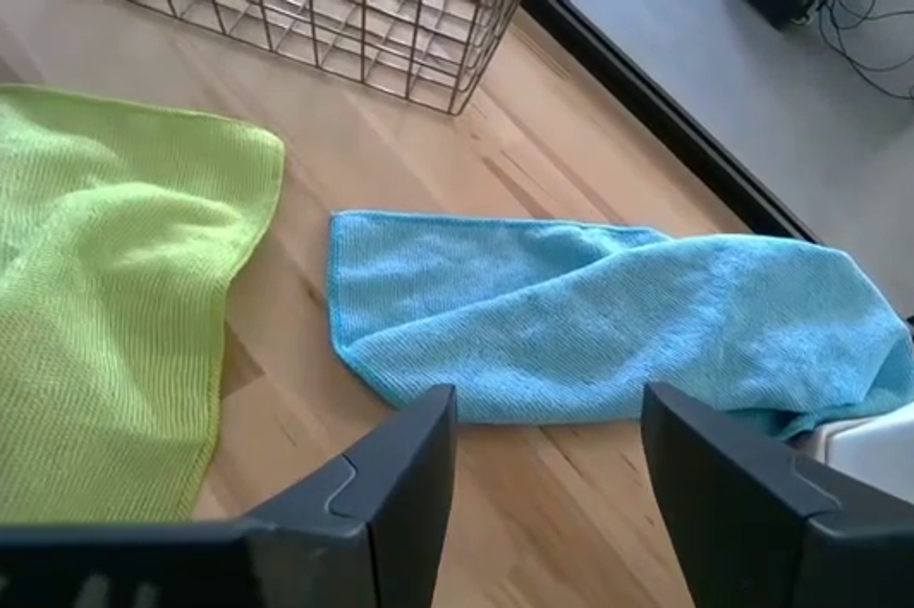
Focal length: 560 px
[request] gripper has to go left to reach the lime green towel at 112,196?
[reply] yes
[request] How far is the blue towel at 540,311 from the end effector fingertips in centimeters? A rough figure will do. Write numbers in words.
[reply] eighteen centimetres
[request] What's the distance to the lime green towel at 112,196 from the camera position in centimeters? A rough figure will do. Write numbers in words.
[reply] twenty-four centimetres
[request] In the wrist camera's image, what's the vertical gap between the lime green towel at 112,196 and the gripper's pointing direction in centimeters? A rough figure will do. Write numbers in words.
[reply] two centimetres up
